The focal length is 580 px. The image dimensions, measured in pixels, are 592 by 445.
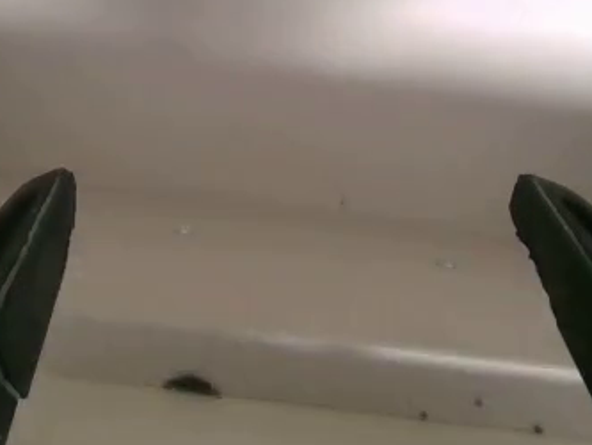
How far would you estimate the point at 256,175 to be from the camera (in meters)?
0.28

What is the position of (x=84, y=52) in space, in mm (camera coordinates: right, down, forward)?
(-97, -78, 257)

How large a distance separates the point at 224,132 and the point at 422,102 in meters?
0.09

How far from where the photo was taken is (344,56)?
26.1 cm

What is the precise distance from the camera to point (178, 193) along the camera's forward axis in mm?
277

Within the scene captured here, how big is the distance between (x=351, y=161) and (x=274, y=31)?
0.07 m

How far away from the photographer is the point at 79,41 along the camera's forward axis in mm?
255

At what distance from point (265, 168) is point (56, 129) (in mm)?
101

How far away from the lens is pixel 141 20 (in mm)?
253

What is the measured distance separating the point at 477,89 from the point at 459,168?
37mm

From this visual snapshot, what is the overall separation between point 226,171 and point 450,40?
117mm

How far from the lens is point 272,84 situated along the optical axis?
0.867 ft

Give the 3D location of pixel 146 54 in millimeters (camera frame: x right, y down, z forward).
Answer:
(-68, -77, 258)

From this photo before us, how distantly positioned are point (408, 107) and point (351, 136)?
0.03 meters

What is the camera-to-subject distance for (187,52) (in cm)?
25.9

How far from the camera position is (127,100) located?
0.26 m

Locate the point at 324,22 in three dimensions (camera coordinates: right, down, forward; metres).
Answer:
(0.012, -0.089, 0.256)

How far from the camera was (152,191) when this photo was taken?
0.904 feet
